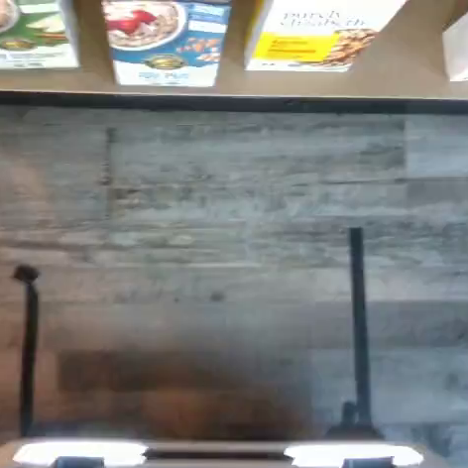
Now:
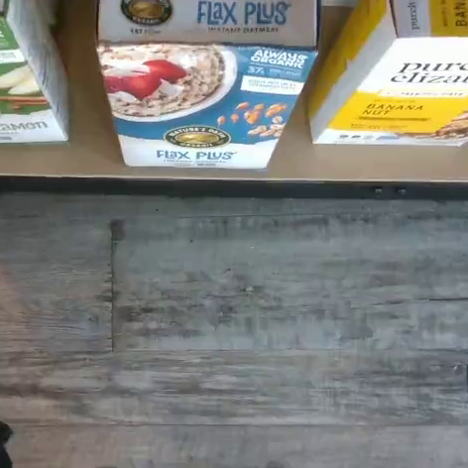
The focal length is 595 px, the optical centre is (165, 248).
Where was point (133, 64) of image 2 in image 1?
[124, 12]
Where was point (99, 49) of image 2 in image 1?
[103, 3]
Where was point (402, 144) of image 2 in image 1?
[305, 70]
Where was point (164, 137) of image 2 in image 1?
[143, 62]
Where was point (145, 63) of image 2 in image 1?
[131, 12]
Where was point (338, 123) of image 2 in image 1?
[258, 54]
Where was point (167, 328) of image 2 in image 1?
[146, 203]
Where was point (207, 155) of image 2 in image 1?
[172, 75]
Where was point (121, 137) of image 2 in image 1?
[115, 62]
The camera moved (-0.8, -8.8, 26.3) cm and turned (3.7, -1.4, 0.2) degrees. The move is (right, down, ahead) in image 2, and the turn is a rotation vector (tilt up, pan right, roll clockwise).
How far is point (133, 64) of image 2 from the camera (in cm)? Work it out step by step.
In image 1: (124, 12)
Lens distortion: small
With the camera's turn undone = (124, 12) rotated by (-3.7, 1.4, -0.2) degrees = (139, 56)
Disparity in y = 56 - 64 = -8 px, too small to triangulate
Estimated depth ≈ 35.6 cm
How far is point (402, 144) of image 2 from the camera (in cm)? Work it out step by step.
In image 1: (305, 70)
Lens distortion: small
With the camera's turn undone = (305, 70) rotated by (-3.7, 1.4, -0.2) degrees = (317, 110)
Disparity in x = 317 - 402 = -85 px
Pixels from centre = 317 - 165 = 152 px
Depth = (focal length · move right - pixels from centre · move ahead) / disparity = (595 · (-0.8) - 152 · 26.3) / (-85) = (-476 - 3997.6) / (-85) = -4473.6 / (-85) = 52.6 cm
